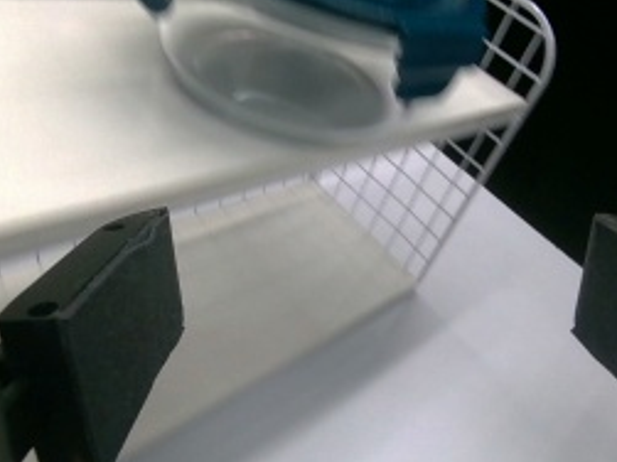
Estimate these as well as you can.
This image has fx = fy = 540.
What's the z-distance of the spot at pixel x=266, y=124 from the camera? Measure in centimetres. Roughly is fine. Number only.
24

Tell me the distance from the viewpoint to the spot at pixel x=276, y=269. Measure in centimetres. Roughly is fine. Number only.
44

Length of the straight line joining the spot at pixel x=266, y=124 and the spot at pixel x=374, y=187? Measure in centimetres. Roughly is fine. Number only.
35

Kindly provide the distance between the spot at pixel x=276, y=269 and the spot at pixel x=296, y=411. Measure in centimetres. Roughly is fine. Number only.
12

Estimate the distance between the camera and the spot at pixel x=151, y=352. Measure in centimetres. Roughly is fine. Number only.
9

